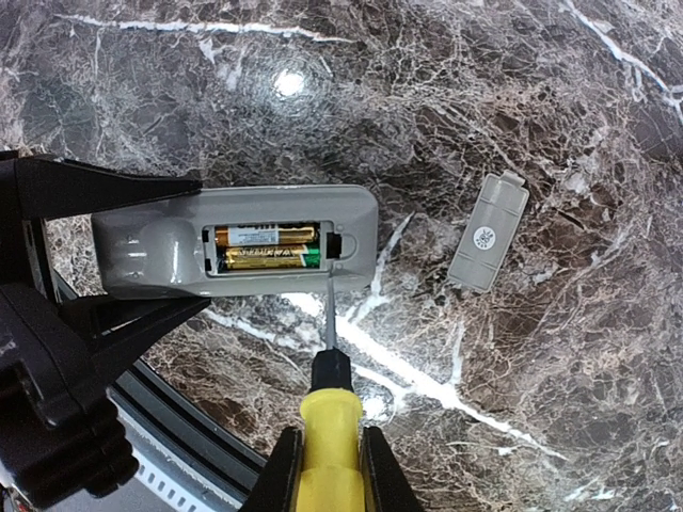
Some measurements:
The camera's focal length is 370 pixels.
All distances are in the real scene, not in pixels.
Query: Distance between pixel (570, 132) and pixel (524, 440) please
Roughly is fine.
Result: Straight line: 17 centimetres.
Query: Distance between pixel (485, 459) and pixel (447, 326) please
Roughly is fine.
Result: Straight line: 9 centimetres.
Query: Distance between pixel (417, 189) and pixel (561, 473) please
Roughly is fine.
Result: Straight line: 20 centimetres.
Query: what is distance of pixel (485, 459) to the camera
Roughly is fine.
Result: I'd estimate 19 centimetres.
Query: which is nearer, pixel (561, 473) or pixel (570, 132)
Result: Pixel (570, 132), I think.
Query: camera to pixel (52, 104) longer than camera to pixel (524, 440)?
Result: Yes.
